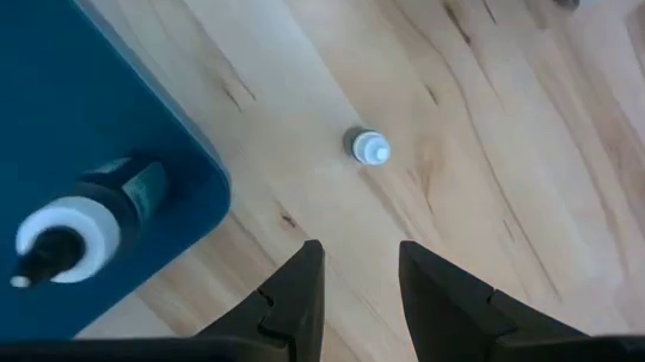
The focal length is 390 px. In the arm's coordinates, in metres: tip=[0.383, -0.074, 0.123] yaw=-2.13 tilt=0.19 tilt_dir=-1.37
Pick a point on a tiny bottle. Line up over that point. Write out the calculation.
Tiny bottle: at (368, 148)
Going straight down, the gripper lands at: (313, 170)
Gap right in the picture: about 0.025 m
Gap up in the picture: about 0.017 m
Picture right, in the arm's axes = (cos(yaw), sin(yaw)) = (cos(-2.13), sin(-2.13)) = (-0.531, -0.848)
Picture up, in the arm's axes = (-sin(yaw), cos(yaw)) = (0.848, -0.531)
Move = gap right * picture right + gap up * picture up = 0.025 * (-0.531, -0.848) + 0.017 * (0.848, -0.531) = (0.001, -0.030) m
Goal = tip + move = (0.383, -0.074) + (0.001, -0.030) = (0.384, -0.104) m
Distance to move = sqrt(0.001^2 + (-0.030)^2) = 0.030 m
Lined up already (within 0.02 m)? 0.030 >= 0.02, so no
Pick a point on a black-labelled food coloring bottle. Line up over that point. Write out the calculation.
Black-labelled food coloring bottle: at (86, 220)
Going straight down, the gripper lands at: (313, 170)
Gap right in the picture: about -0.086 m
Gap up in the picture: about 0.003 m
Picture right, in the arm's axes = (cos(yaw), sin(yaw)) = (cos(-2.13), sin(-2.13)) = (-0.531, -0.848)
Picture up, in the arm's axes = (-sin(yaw), cos(yaw)) = (0.848, -0.531)
Move = gap right * picture right + gap up * picture up = -0.086 * (-0.531, -0.848) + 0.003 * (0.848, -0.531) = (0.048, 0.071) m
Goal = tip + move = (0.383, -0.074) + (0.048, 0.071) = (0.431, -0.003) m
Distance to move = sqrt(0.048^2 + 0.071^2) = 0.086 m
Lined up already (within 0.02 m)? 0.086 >= 0.02, so no
